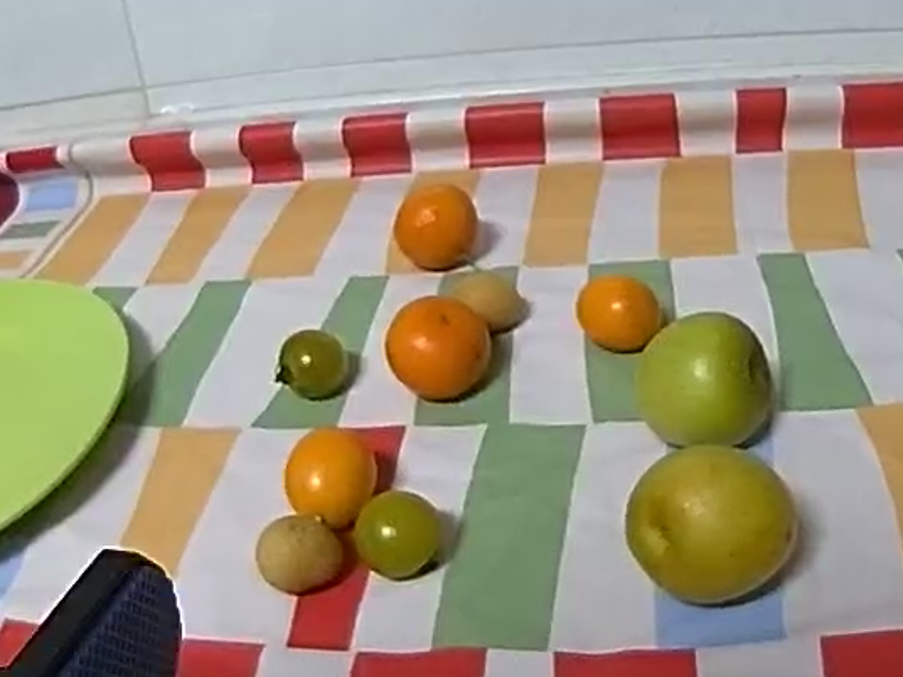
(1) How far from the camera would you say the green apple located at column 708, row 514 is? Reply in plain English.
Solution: Along the camera's viewing axis, the green apple located at column 708, row 514 is 0.292 metres out.
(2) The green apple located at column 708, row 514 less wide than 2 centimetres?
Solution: No.
